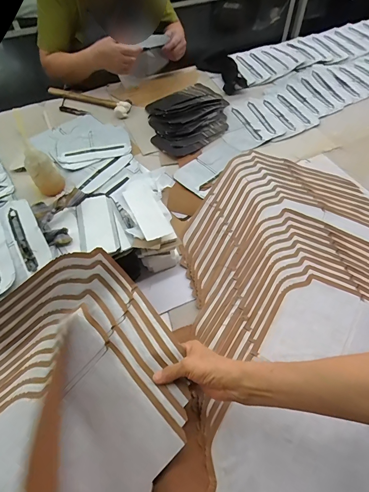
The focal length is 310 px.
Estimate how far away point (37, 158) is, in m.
0.667
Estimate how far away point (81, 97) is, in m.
0.956
